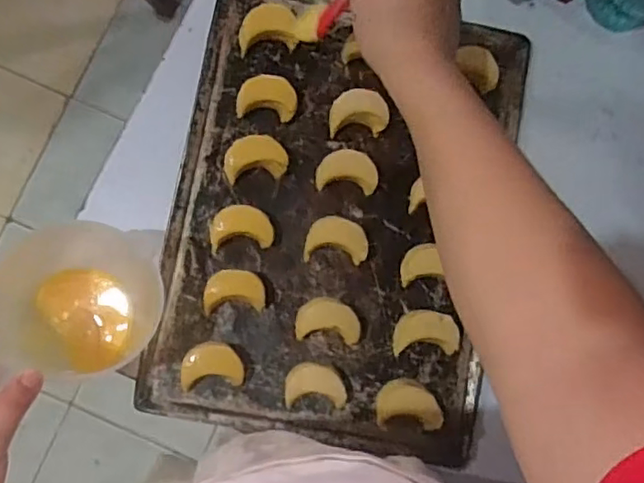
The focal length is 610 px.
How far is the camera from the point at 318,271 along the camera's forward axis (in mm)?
619

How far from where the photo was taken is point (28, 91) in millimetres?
1414

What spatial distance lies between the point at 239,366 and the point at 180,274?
109 millimetres

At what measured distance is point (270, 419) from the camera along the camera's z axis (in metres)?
0.590

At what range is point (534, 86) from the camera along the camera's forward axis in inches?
25.67

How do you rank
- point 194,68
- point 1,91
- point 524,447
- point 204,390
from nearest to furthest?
point 524,447
point 204,390
point 194,68
point 1,91

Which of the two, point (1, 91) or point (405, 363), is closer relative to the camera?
point (405, 363)

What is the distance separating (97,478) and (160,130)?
983 mm

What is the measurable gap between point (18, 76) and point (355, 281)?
1.165 m

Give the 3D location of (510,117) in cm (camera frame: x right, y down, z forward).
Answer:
(19.9, -13.1, 64.0)

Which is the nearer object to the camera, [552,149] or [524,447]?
[524,447]

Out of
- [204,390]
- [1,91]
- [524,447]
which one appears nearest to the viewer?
[524,447]

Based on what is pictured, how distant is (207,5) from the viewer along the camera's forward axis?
0.642 meters

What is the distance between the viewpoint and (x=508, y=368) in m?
0.342

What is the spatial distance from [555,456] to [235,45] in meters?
0.499

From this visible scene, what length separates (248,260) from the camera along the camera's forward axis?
0.611 metres

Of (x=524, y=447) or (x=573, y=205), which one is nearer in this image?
(x=524, y=447)

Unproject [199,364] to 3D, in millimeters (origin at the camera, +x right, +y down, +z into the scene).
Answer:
(-117, 117, 576)

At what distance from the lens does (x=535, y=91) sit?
652 mm

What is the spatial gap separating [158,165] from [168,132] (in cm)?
3.7

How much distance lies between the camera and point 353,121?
2.078 ft

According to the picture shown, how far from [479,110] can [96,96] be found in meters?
1.260

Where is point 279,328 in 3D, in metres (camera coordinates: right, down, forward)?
(-0.044, 0.088, 0.614)
